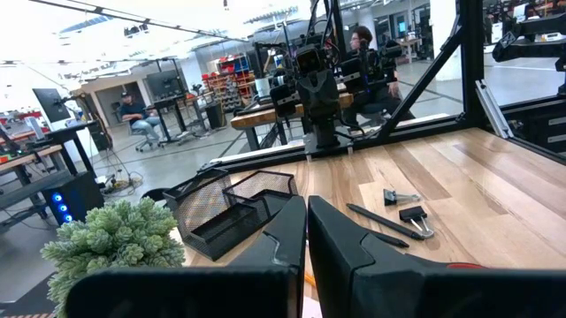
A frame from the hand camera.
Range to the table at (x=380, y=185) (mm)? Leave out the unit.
538
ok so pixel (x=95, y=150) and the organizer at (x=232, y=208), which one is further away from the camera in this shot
pixel (x=95, y=150)
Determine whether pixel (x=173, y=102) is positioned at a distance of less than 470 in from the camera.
yep
